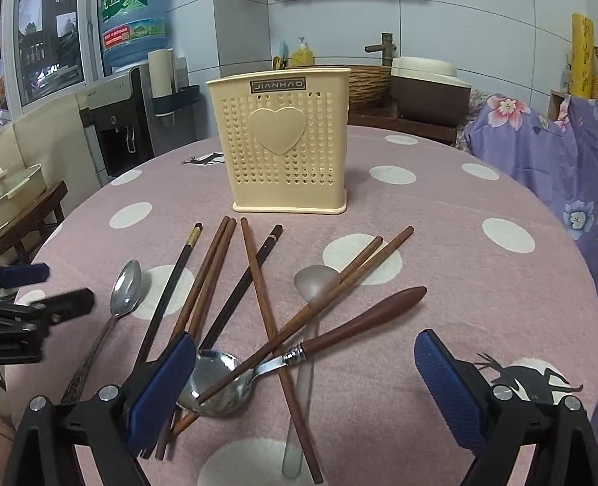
(1) How do point column 111, row 289 and point column 80, row 293 compare, which is closer to the camera?
Solution: Point column 80, row 293
(2) What's the z-distance of point column 319, row 402 from the camera?
Solution: Roughly 14.9 centimeters
(3) Report the point-to-point distance between point column 439, row 234 and point column 184, row 361.
Solution: Roughly 26.7 centimeters
(4) Let me know the depth of point column 184, row 361.
Solution: Roughly 9.4 centimeters
(5) I need to know which is nearer the camera, point column 232, row 320 or point column 439, row 234.
Solution: Point column 232, row 320
